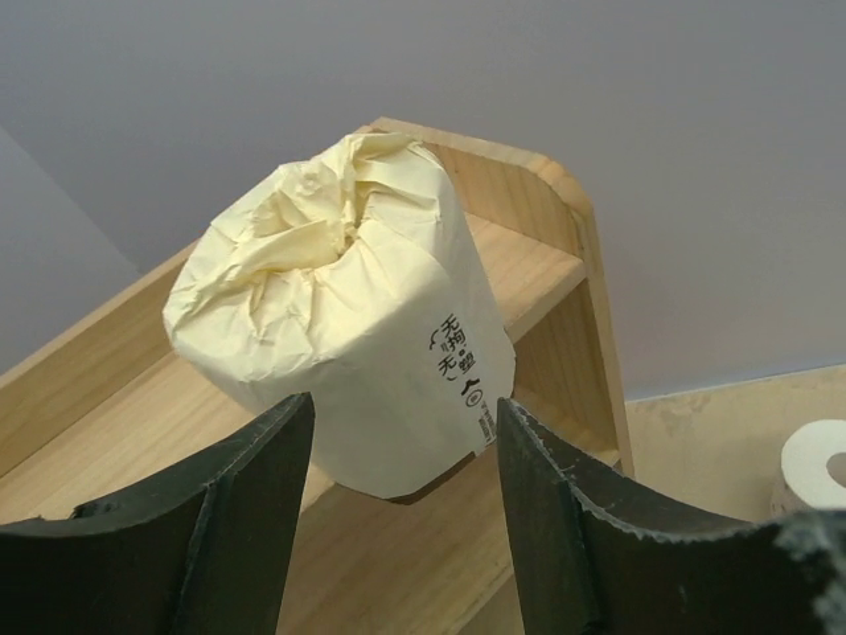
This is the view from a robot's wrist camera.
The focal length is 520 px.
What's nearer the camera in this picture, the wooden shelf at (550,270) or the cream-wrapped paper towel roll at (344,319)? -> cream-wrapped paper towel roll
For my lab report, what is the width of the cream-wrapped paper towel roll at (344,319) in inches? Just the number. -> 3.7
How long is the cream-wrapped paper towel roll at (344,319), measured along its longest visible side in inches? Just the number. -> 5.4
